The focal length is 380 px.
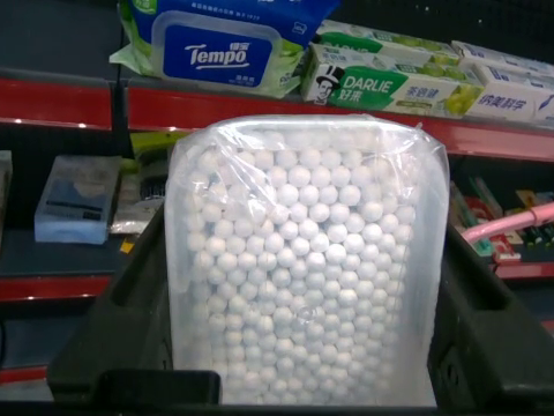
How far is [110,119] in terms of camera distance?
1.241ft

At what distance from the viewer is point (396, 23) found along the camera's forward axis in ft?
2.170

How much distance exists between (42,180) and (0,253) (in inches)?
6.43

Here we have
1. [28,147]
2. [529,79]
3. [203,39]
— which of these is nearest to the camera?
[203,39]

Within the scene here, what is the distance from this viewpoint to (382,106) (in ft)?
1.492

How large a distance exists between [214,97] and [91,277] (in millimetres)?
461

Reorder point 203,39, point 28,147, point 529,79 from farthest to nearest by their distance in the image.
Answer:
point 28,147, point 529,79, point 203,39

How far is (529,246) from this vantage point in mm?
1020

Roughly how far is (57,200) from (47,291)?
0.537 ft

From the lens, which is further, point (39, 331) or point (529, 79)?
point (39, 331)

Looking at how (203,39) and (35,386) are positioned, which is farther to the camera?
(35,386)

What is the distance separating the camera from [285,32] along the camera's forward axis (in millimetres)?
346

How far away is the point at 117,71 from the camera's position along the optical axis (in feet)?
1.240

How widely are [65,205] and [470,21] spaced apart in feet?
2.737

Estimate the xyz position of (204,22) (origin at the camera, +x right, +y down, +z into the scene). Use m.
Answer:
(-0.062, -0.158, 0.325)

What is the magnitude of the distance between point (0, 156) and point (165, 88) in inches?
22.15

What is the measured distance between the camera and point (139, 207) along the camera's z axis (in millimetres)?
724

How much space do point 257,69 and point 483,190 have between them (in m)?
0.934

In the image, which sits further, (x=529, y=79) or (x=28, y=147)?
(x=28, y=147)

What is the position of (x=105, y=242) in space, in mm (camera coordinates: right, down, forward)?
(-323, 65, 706)

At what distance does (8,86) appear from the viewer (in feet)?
1.116

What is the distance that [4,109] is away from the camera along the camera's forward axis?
34.7 cm

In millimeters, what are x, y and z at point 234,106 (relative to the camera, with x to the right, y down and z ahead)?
(-45, -106, 401)
